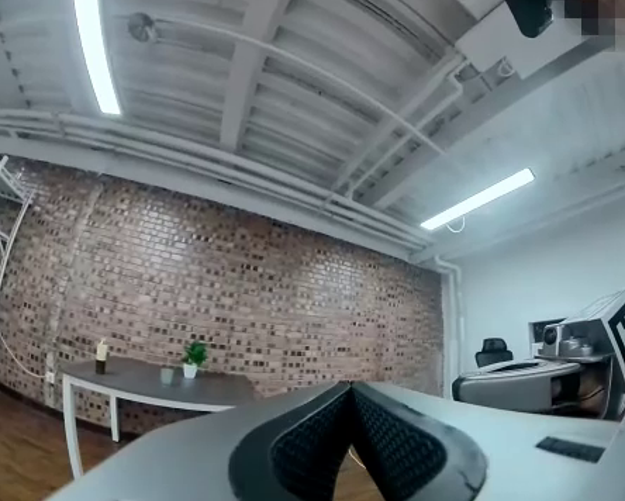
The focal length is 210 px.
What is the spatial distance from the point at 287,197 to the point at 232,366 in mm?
1721

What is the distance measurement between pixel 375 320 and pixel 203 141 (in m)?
2.820

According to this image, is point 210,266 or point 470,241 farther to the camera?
point 470,241

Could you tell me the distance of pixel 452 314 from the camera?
2572 mm

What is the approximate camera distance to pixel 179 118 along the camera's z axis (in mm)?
1872

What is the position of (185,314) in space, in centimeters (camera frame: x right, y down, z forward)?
(-114.5, 53.8, 175.1)

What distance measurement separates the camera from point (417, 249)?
2.990 meters

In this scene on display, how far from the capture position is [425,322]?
277.3cm

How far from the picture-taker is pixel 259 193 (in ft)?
7.855

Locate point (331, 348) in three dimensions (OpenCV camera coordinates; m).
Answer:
(0.182, 1.053, 2.137)

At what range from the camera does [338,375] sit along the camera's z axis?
206.3cm

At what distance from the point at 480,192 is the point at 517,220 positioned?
0.939 m

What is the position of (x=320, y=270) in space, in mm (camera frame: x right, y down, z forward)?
(83, 229, 2388)

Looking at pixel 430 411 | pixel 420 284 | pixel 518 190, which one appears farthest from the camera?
pixel 420 284

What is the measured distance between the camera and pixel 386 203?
2.290 meters

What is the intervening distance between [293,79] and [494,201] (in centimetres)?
246.1

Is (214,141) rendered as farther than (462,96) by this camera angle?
Yes

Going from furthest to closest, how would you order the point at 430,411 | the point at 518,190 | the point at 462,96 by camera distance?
the point at 518,190
the point at 462,96
the point at 430,411

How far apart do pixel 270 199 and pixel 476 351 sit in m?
3.334

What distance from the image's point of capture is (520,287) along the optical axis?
1886mm

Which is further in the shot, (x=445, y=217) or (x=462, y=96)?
(x=445, y=217)

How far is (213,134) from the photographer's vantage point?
204.8 cm

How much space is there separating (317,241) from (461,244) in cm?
183.8
